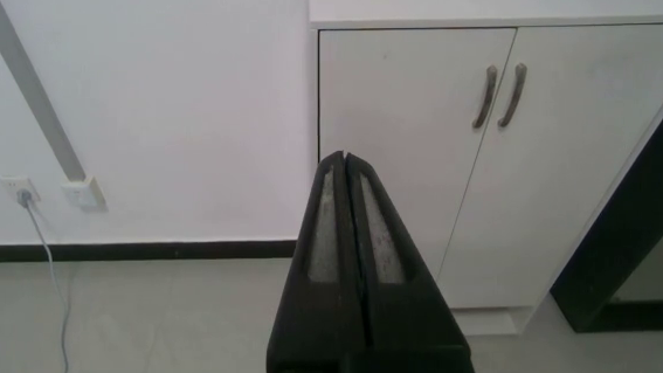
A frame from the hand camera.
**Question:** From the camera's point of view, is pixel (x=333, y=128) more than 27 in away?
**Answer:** no

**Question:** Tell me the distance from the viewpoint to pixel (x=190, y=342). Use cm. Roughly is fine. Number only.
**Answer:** 91

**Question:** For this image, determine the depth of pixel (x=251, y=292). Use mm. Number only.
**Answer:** 1012

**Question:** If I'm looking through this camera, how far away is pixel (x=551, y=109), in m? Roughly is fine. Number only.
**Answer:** 0.54

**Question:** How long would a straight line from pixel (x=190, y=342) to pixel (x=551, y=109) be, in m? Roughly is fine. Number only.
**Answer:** 0.88

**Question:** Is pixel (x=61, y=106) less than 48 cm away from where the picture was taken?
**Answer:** no

